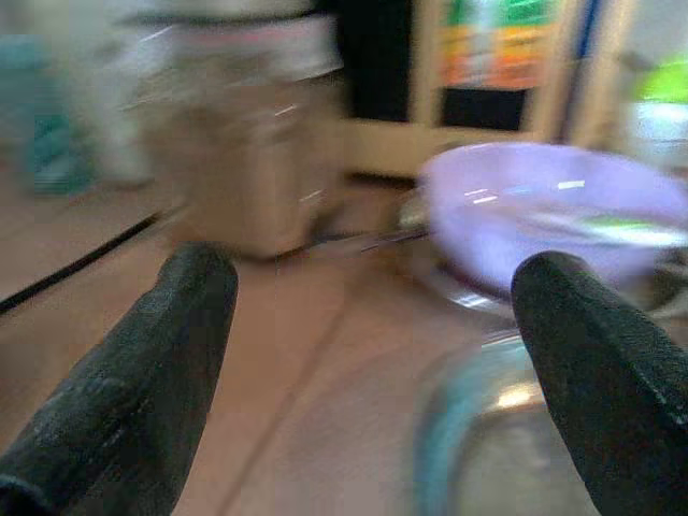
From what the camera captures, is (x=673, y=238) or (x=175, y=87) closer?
(x=673, y=238)

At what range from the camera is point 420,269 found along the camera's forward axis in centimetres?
25.4

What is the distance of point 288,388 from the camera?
207 millimetres

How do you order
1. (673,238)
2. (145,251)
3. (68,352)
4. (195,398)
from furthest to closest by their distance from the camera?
(145,251) > (68,352) > (673,238) > (195,398)

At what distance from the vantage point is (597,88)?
0.29 meters

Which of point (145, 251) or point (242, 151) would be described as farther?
point (145, 251)

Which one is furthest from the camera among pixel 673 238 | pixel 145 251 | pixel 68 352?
pixel 145 251

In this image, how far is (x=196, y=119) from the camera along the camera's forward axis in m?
0.25

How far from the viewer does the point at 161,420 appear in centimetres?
6.4

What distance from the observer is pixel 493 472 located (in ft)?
0.54

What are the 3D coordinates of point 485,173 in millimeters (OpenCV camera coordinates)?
(92, -55, 288)

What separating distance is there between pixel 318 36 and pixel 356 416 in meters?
0.21

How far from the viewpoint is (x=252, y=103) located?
0.771 feet

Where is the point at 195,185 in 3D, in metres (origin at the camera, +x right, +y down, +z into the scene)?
(-0.096, -0.045, 0.274)

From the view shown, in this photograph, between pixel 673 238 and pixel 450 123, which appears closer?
pixel 673 238

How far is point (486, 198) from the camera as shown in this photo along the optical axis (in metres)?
0.28

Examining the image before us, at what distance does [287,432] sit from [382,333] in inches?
2.99

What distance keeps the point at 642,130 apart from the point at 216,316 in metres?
0.39

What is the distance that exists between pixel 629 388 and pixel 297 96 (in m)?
0.22

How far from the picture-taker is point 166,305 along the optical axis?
0.07m

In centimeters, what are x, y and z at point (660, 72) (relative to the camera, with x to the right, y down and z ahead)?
(24.6, -14.4, 33.8)

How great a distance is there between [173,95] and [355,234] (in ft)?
0.48

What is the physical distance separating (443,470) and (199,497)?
94 mm
